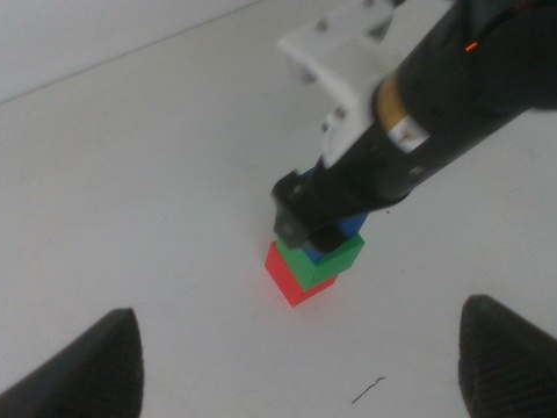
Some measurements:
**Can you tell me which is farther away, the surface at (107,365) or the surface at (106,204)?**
The surface at (106,204).

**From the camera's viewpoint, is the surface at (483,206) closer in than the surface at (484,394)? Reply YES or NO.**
NO.

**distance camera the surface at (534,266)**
Roughly 55.2 centimetres.

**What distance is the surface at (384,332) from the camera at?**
Roughly 49.4 centimetres.

